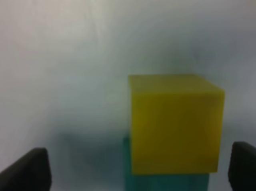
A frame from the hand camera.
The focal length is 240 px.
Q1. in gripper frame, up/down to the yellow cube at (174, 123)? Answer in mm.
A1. Up 23 mm

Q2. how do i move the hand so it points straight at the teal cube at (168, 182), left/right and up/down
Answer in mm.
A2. Right 16 mm; down 8 mm

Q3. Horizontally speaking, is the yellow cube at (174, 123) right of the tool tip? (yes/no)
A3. Yes

